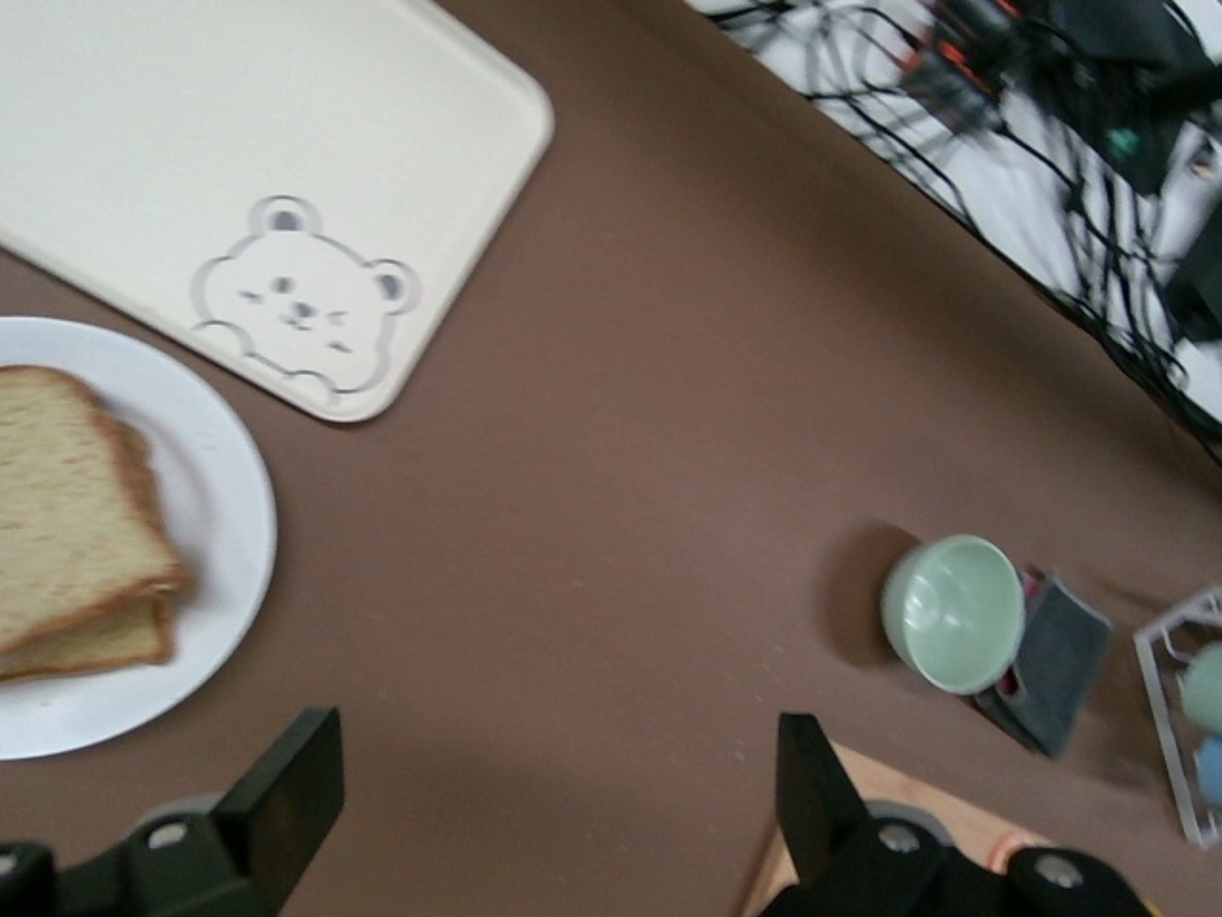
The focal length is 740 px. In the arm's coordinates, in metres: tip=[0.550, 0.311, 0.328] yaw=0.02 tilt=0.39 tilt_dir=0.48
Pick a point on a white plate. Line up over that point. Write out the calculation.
White plate: pixel (218, 501)
Where the gripper would land: (416, 581)
Gap right in the image ≈ -0.113 m
Gap up in the image ≈ 0.053 m
Image right, in the arm's axes = (cos(yaw), sin(yaw)) = (cos(0.02), sin(0.02)) = (1.000, 0.020)
Image up, in the arm's axes = (-sin(yaw), cos(yaw)) = (-0.020, 1.000)
Move = gap right · image right + gap up · image up = -0.113 · (1.000, 0.020) + 0.053 · (-0.020, 1.000) = (-0.114, 0.051) m
Target = tip + move = (0.550, 0.311) + (-0.114, 0.051) = (0.436, 0.362) m
Distance to move = √((-0.114)² + 0.051²) = 0.125 m
Lined up already (within 0.02 m)? 0.125 ≥ 0.02, so no
